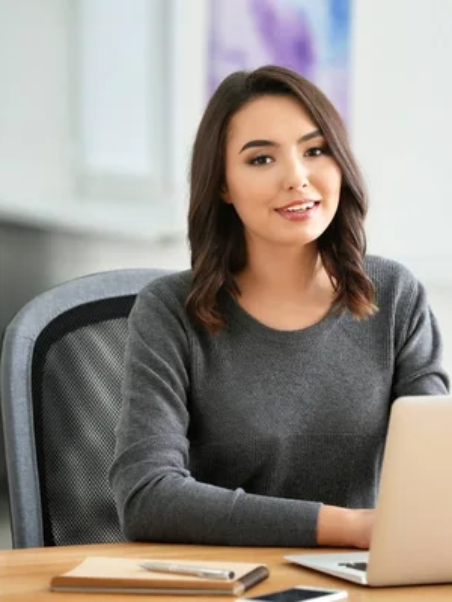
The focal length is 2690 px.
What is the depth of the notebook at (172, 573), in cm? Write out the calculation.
Edge pixels: (57, 574), (262, 581)
True size across the view ~ 22.9 cm
Size in pixels = sqrt((262 - 57)**2 + (581 - 574)**2) = 205 px
Distance = focal length * true size / size in pixels = 2690 * 22.9 / 205 = 300.5 cm
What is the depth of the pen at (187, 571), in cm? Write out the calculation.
Edge pixels: (140, 565), (234, 575)
True size across the view ~ 10.7 cm
Size in pixels = sqrt((234 - 140)**2 + (575 - 565)**2) = 95 px
Distance = focal length * true size / size in pixels = 2690 * 10.7 / 95 = 303.0 cm
